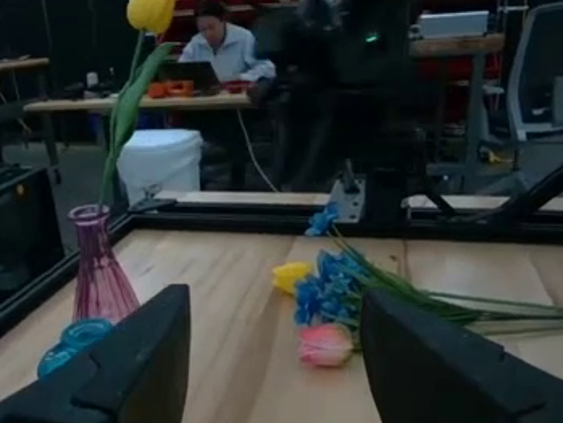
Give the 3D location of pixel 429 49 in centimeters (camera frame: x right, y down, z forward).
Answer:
(66.3, -73.1, 243.4)

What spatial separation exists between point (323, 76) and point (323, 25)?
3.9cm

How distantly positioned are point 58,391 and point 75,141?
13.494 ft

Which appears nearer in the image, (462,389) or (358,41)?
(462,389)

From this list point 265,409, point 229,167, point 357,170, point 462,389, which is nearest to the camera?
point 462,389

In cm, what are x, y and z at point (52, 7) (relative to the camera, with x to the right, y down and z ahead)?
(-180.0, -160.3, 396.9)

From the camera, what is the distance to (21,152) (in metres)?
3.586

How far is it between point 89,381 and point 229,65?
10.368 ft

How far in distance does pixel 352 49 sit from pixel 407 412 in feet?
1.219

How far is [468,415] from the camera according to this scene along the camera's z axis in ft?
0.227

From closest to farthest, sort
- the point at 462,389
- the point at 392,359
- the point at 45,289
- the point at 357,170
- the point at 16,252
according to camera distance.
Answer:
the point at 462,389 → the point at 392,359 → the point at 45,289 → the point at 357,170 → the point at 16,252

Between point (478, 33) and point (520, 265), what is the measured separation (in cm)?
212.6

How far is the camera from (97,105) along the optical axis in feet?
9.694

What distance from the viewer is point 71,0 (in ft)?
12.797

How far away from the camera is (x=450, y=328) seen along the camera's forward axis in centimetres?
8.7

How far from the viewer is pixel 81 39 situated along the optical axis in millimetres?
3861

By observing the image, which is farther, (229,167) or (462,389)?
(229,167)

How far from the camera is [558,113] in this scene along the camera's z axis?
283.1 centimetres

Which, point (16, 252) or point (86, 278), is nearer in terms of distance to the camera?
point (86, 278)

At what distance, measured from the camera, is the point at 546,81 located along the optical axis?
277.0cm

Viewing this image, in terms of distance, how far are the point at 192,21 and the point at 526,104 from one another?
2.077 meters

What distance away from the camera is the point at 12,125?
3519 millimetres

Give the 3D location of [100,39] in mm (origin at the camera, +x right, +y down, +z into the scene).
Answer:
(-1360, -1291, 3833)
